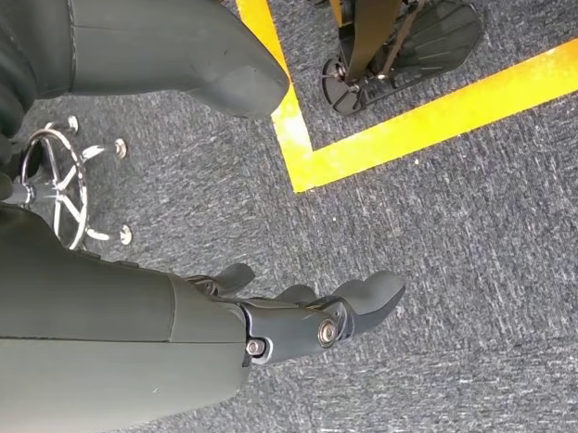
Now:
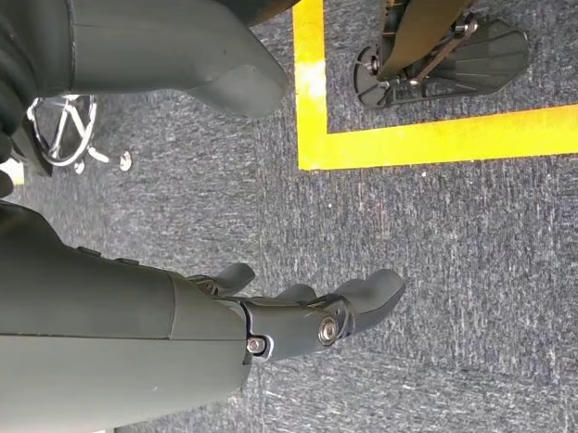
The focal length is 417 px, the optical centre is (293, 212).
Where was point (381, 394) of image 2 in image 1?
[440, 397]
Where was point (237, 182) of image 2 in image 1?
[239, 223]
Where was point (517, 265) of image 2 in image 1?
[535, 223]
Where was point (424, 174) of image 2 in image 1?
[417, 162]
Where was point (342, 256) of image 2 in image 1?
[360, 265]
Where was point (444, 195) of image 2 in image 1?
[442, 175]
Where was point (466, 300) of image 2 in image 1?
[496, 273]
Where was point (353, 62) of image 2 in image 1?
[320, 78]
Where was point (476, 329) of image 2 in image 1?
[515, 299]
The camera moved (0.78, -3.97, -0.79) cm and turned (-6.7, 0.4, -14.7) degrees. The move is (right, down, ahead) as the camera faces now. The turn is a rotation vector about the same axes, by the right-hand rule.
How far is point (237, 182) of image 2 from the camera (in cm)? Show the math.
Match in image 1: (239, 223)
Lens distortion: small
Without the rotation = (239, 223) rotated by (6.7, -0.4, 14.7) degrees = (241, 160)
Disparity in y = 160 - 182 = -22 px
Pixels from centre = 160 - 212 = -52 px
Depth = (focal length * move down - pixels from centre * move ahead) / disparity = (417 * (-3.97) - (-52) * (-0.79)) / (-22) = (-1655.49 - 41.08) / (-22) = -1696.57 / (-22) = 77.1 cm
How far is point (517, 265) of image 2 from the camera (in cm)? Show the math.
Match in image 1: (535, 223)
Lens distortion: small
Without the rotation = (535, 223) rotated by (6.7, -0.4, 14.7) degrees = (526, 235)
Disparity in y = 235 - 265 = -30 px
Pixels from centre = 235 - 212 = 23 px
Depth = (focal length * move down - pixels from centre * move ahead) / disparity = (417 * (-3.97) - 23 * (-0.79)) / (-30) = (-1655.49 - (-18.17)) / (-30) = -1637.32 / (-30) = 54.6 cm
